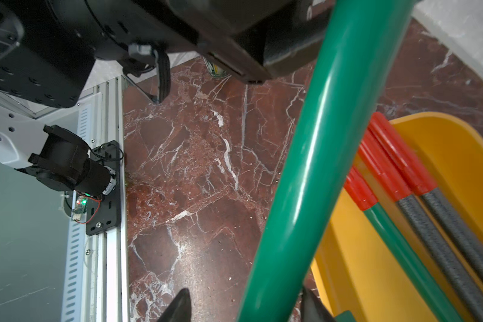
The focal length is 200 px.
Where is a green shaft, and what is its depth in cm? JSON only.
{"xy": [367, 24], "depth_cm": 5.8}
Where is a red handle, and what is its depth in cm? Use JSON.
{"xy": [417, 176], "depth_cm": 24.5}
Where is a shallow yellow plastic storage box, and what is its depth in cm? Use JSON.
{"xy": [363, 284], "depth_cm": 28.4}
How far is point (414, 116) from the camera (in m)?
0.284
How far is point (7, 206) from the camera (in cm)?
48.3
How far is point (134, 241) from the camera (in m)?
0.384
